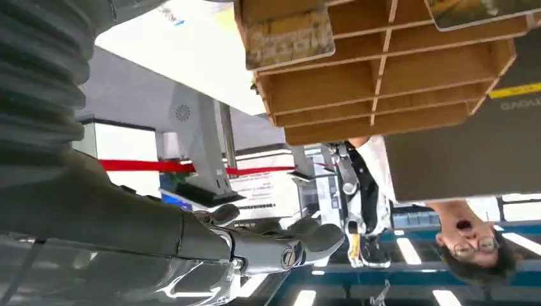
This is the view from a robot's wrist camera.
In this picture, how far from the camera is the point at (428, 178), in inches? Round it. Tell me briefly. Roughly 14 in.
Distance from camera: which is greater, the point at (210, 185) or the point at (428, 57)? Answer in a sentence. The point at (210, 185) is farther.
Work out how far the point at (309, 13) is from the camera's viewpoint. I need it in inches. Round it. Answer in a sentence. It's roughly 7 in from the lens.
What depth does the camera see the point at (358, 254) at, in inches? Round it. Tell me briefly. Approximately 81 in.
